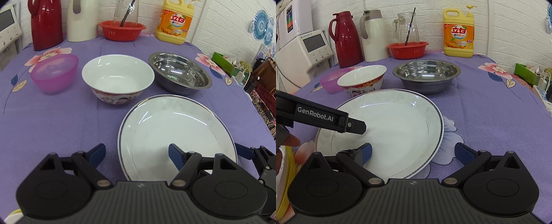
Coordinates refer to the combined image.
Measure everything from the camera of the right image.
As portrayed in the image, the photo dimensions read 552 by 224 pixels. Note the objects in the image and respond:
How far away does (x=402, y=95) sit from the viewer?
211 millimetres

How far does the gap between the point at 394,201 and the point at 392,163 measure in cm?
9.7

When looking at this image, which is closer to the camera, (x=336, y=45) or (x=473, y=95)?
(x=473, y=95)

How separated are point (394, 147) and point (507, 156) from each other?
0.408 ft

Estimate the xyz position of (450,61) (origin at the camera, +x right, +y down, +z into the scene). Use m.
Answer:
(0.136, -0.188, 0.440)

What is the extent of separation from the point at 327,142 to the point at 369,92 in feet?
0.382

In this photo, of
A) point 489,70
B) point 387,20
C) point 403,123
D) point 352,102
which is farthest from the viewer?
point 387,20

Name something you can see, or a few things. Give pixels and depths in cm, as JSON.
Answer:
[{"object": "round glossy plate", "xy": [397, 124], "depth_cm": 18.5}]

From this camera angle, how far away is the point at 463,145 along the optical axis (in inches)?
4.41

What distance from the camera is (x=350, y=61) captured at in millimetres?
537

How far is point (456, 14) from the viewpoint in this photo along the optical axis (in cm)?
43.6

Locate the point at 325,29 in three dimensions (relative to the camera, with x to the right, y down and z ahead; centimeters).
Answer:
(-56.4, -52.8, 54.5)

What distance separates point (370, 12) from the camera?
1.358ft

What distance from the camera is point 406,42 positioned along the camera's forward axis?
0.493m

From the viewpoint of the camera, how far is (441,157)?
141mm

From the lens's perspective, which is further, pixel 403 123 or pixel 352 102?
pixel 352 102

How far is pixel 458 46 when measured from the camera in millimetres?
491

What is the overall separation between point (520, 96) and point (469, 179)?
297 mm
